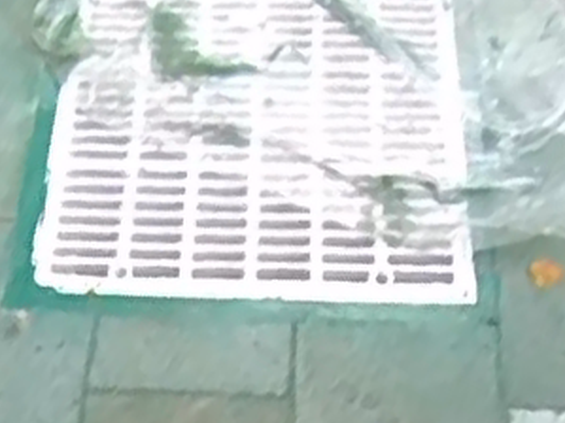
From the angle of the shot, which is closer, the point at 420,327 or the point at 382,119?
the point at 420,327

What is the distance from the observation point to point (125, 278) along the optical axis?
589mm

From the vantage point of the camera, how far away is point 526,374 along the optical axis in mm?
557

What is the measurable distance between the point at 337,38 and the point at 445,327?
18.8 cm

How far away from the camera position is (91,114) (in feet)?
2.087

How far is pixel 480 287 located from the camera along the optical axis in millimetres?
579

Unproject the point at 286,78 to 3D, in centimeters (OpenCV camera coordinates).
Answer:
(0.2, -7.8, 65.0)

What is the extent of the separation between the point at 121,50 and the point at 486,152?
22.2 centimetres

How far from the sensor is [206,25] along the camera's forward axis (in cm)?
66.8

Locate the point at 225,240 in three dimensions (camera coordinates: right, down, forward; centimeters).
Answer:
(-3.0, 1.6, 60.2)

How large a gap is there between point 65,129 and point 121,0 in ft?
0.323

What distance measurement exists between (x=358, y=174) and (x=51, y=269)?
0.172 meters

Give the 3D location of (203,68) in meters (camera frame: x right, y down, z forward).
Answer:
(-0.046, -0.083, 0.652)

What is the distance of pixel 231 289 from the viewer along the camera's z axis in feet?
1.933

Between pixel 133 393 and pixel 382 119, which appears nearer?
pixel 133 393

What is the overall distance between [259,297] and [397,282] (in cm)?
7.2

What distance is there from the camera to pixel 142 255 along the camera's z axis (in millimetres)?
596

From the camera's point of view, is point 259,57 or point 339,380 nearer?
point 339,380

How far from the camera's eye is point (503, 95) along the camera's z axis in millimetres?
635

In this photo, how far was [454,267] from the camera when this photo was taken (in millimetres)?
586
